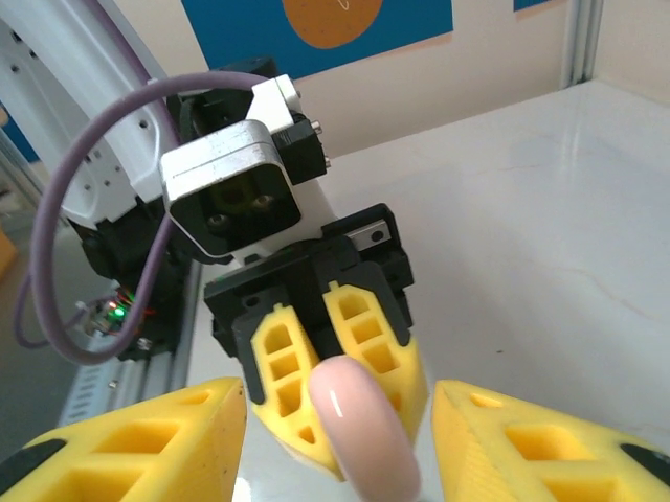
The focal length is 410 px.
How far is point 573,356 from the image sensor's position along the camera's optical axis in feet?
1.101

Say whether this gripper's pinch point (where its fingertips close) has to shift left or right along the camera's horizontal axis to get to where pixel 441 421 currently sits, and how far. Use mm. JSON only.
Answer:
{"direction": "right", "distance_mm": 22}

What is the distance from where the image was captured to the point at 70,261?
65.8 centimetres

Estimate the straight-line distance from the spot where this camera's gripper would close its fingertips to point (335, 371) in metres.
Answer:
0.024

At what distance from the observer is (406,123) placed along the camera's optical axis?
2.544 ft

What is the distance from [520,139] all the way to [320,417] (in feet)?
2.033

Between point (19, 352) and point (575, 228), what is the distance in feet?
2.232

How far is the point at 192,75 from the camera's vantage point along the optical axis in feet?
0.559

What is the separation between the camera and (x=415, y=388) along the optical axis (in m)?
0.134

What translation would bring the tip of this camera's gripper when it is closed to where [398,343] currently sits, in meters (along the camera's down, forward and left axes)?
(-0.002, 0.048, -0.021)

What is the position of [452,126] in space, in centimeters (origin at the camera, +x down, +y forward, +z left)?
(-21.6, 70.7, -20.6)

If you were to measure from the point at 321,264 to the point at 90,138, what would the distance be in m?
0.101

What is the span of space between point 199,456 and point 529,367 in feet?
1.097

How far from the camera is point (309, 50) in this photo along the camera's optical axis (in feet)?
2.202

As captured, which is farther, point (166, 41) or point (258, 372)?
point (166, 41)

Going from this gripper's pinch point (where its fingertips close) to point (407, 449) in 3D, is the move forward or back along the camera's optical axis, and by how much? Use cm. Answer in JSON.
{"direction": "forward", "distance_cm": 1.8}

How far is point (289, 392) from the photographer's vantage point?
0.142 metres

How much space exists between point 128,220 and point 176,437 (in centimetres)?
42.8

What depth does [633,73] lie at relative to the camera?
668 millimetres

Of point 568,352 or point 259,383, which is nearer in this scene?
point 259,383

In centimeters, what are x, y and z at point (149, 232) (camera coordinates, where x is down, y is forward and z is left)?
(-2.1, 46.1, 20.7)

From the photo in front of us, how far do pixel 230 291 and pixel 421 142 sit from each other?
1.898ft

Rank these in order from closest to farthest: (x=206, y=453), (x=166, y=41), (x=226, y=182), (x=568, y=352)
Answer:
(x=206, y=453), (x=226, y=182), (x=568, y=352), (x=166, y=41)

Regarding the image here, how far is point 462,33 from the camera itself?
0.700 meters

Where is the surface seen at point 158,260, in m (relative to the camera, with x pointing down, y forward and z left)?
(0.006, 0.256, 0.109)

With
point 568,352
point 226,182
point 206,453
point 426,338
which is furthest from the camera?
point 426,338
